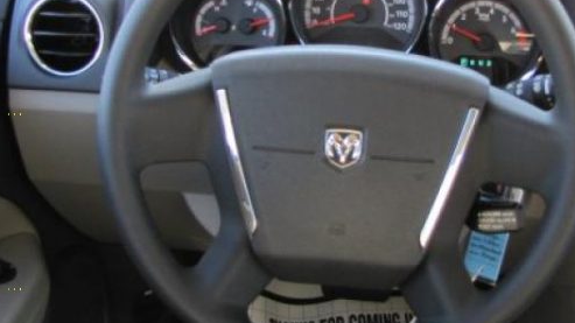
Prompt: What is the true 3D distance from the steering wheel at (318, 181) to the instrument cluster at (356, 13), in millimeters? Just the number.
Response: 242

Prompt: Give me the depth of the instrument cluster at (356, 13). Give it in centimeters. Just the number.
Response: 120.2

